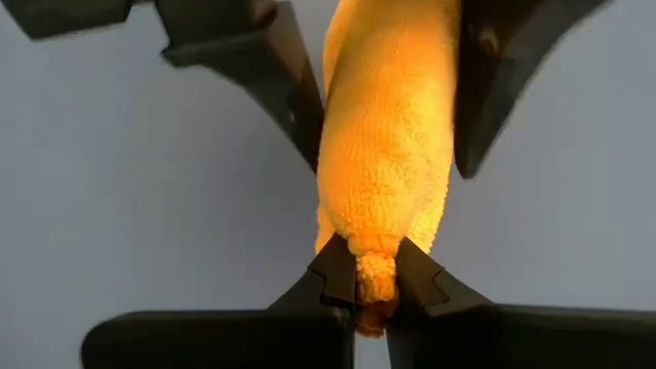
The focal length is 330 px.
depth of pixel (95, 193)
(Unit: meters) 0.160 meters from the camera.
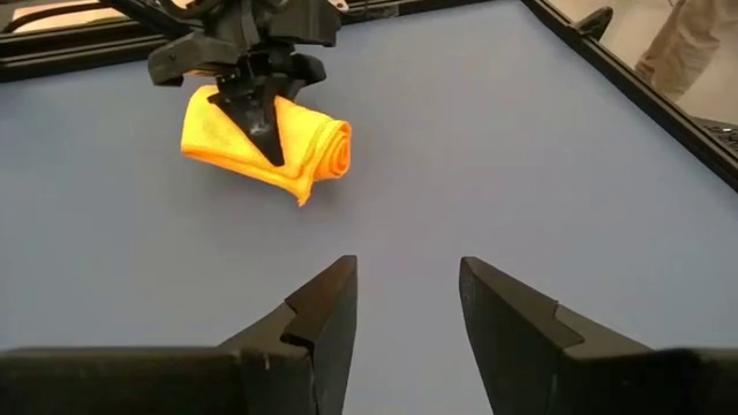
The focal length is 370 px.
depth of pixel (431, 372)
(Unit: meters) 0.270 meters from the camera.
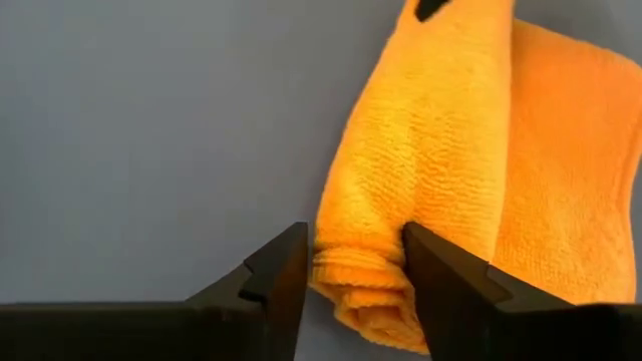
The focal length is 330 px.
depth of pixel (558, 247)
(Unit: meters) 0.122 meters from the camera.
